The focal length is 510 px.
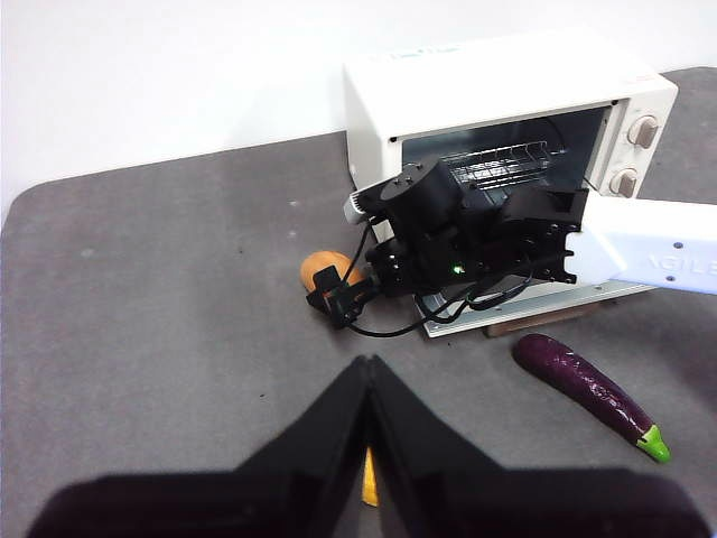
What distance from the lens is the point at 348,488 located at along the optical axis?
0.096 meters

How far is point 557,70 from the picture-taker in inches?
24.28

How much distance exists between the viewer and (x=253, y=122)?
2.909 ft

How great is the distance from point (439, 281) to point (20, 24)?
2.251ft

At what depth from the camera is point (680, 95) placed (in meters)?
0.974

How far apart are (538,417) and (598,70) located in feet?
1.354

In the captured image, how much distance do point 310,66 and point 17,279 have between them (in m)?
0.539

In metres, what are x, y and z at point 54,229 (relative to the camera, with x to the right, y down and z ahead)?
(-0.463, -0.060, 0.758)

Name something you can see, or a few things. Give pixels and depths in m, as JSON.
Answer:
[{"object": "oven", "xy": [504, 102], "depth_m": 0.566}, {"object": "potato", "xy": [317, 260], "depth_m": 0.615}]

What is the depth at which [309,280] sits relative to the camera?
2.001ft

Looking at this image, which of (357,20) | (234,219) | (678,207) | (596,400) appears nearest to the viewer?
(678,207)

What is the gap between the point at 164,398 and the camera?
0.547 meters

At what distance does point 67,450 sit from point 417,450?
1.788 ft

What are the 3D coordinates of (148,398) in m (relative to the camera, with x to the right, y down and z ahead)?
(-0.234, 0.138, 0.547)

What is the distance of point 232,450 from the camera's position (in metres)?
0.503

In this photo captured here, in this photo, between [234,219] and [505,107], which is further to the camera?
[234,219]

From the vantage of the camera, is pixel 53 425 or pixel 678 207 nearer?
pixel 678 207

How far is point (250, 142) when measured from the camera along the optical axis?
2.982ft
